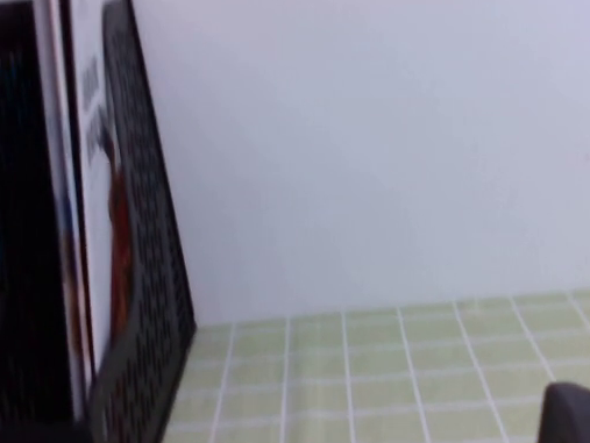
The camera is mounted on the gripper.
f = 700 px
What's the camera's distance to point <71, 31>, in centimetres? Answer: 32.2 centimetres
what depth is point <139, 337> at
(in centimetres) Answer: 43.5 centimetres
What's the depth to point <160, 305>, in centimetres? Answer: 49.0 centimetres
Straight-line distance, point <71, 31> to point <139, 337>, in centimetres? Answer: 19.4 centimetres
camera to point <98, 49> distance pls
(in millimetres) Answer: 379 millimetres
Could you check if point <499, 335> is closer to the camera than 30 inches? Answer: yes
